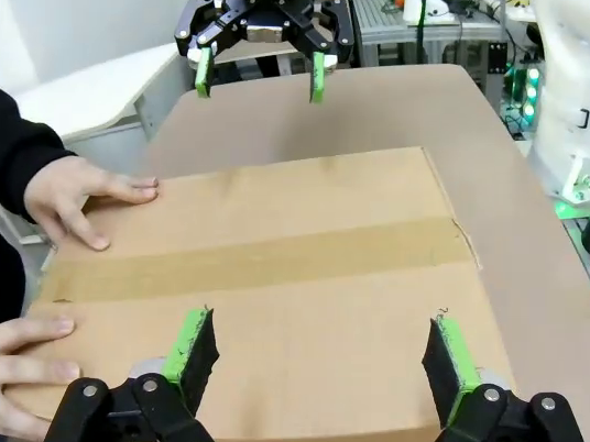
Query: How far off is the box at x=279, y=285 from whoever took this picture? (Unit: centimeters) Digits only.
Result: 26.1
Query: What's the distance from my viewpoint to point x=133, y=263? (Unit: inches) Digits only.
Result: 11.9
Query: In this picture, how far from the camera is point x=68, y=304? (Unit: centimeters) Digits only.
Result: 28.1
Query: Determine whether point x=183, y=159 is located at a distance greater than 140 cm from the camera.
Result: No
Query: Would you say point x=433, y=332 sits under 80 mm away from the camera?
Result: No
